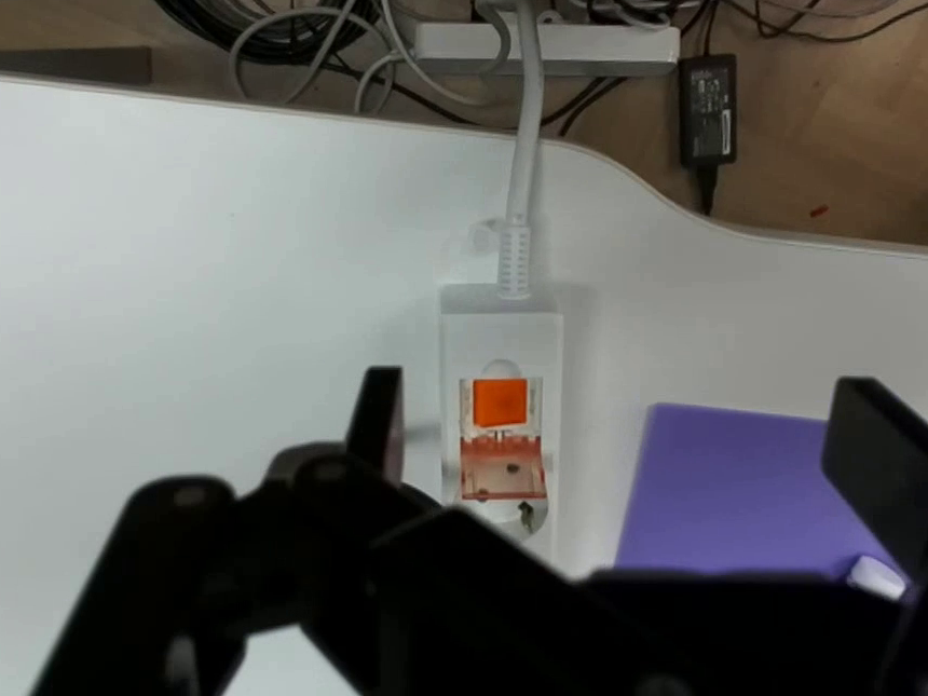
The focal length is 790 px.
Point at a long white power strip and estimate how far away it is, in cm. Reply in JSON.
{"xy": [589, 50], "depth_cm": 95.4}
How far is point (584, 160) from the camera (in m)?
0.32
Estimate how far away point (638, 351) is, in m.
0.35
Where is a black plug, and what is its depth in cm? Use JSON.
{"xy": [705, 71], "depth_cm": 101.1}
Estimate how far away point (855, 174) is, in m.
1.08
